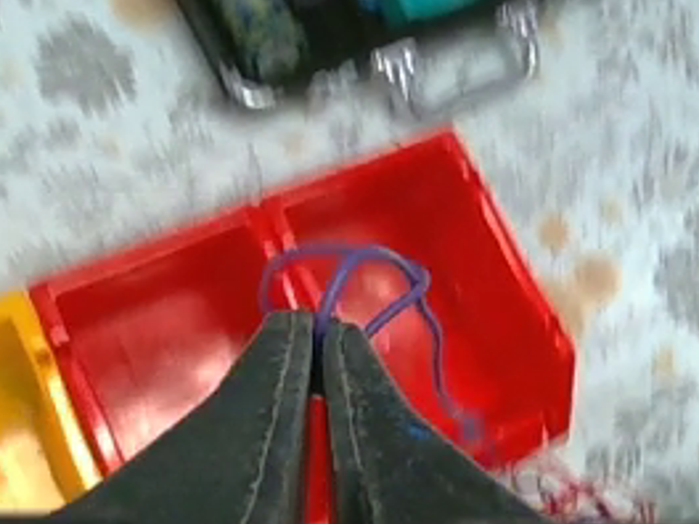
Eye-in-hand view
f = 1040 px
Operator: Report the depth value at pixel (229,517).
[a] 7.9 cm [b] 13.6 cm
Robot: [a] 7.9 cm
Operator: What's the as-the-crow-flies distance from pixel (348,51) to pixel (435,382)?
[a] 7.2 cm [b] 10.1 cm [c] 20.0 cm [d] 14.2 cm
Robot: [c] 20.0 cm
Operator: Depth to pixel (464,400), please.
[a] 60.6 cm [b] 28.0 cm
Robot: [a] 60.6 cm
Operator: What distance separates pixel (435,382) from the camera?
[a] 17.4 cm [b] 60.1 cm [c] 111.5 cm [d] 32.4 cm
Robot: [b] 60.1 cm
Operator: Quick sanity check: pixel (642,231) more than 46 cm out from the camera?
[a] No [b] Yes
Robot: [b] Yes
